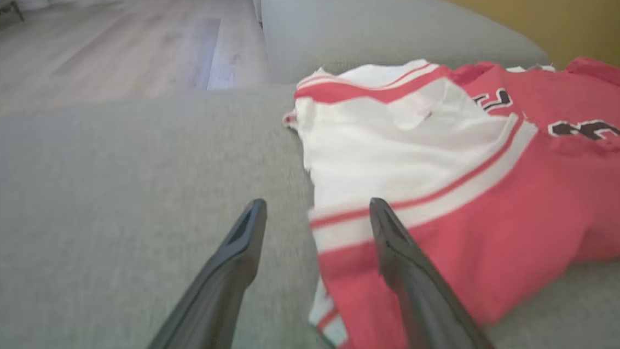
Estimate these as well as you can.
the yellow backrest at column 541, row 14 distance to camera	23.2 inches
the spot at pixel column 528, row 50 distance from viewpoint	20.6 inches
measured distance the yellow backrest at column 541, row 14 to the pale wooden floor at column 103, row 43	77.5 inches
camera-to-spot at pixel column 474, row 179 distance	5.3 inches
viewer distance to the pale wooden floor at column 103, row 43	59.5 inches
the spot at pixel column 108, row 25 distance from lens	69.6 inches
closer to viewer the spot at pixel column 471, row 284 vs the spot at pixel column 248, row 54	the spot at pixel column 471, row 284
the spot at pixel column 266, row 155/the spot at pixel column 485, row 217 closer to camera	the spot at pixel column 485, row 217
